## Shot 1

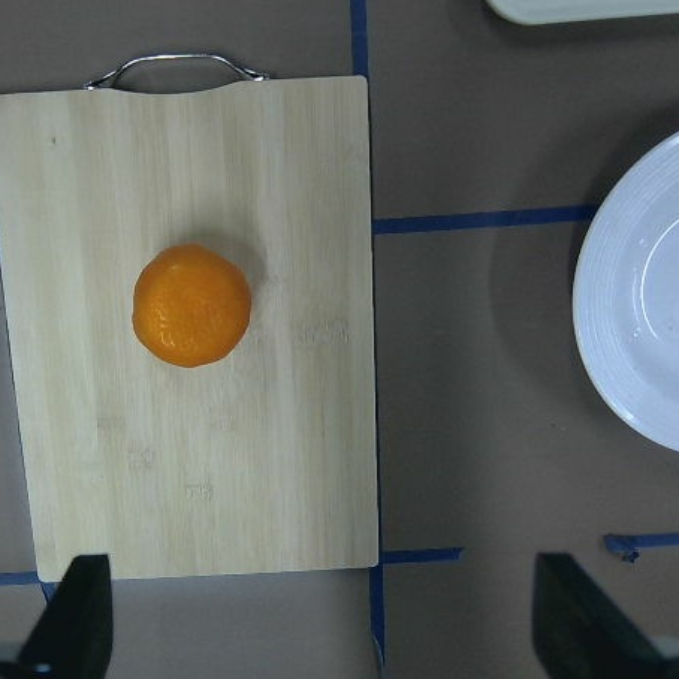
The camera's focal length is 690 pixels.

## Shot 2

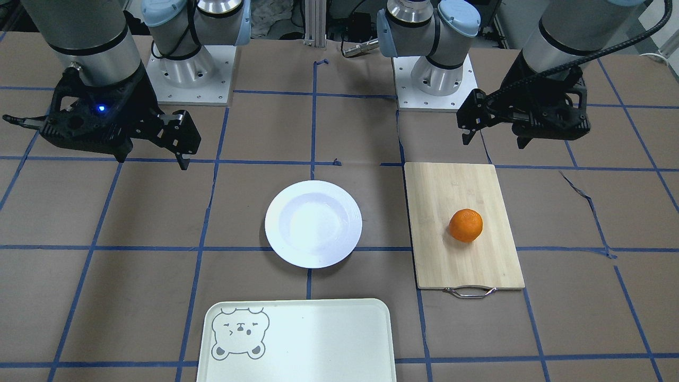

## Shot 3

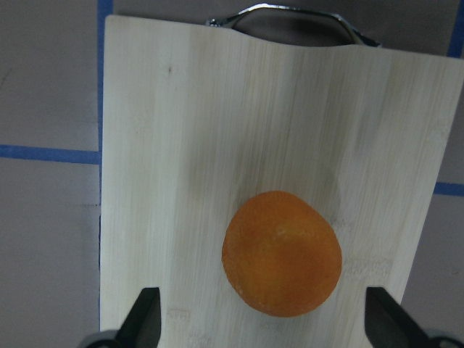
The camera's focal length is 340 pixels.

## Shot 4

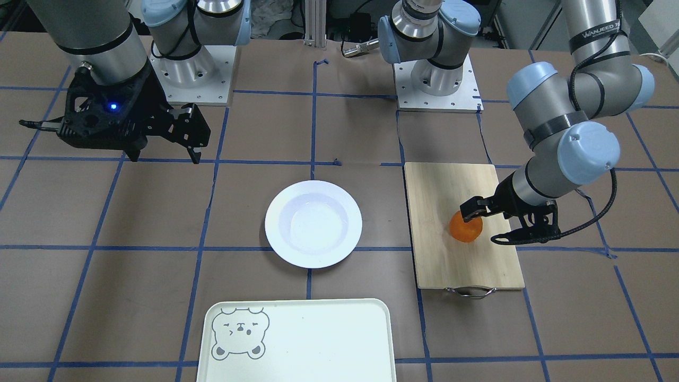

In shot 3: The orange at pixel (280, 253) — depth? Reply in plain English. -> The orange at pixel (280, 253) has a depth from the camera of 18.4 cm.
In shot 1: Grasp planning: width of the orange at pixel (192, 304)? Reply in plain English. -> The orange at pixel (192, 304) has a width of 6.9 cm.
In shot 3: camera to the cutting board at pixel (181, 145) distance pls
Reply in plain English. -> The camera is separated from the cutting board at pixel (181, 145) by 23.7 cm.
